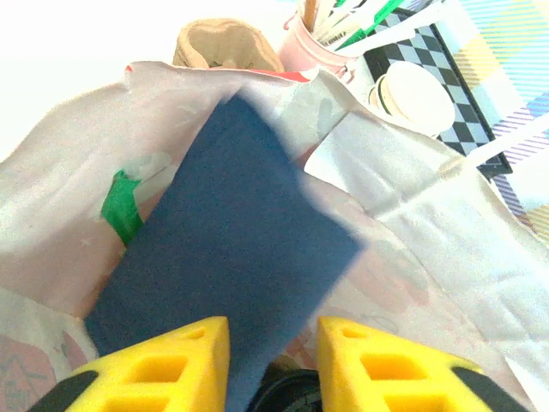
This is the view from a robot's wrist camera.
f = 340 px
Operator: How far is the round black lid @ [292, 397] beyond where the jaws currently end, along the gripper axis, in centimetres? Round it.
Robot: 6
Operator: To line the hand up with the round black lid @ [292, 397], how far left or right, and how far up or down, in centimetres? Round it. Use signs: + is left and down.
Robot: -1, 12
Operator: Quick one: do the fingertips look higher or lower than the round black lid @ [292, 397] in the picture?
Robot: higher
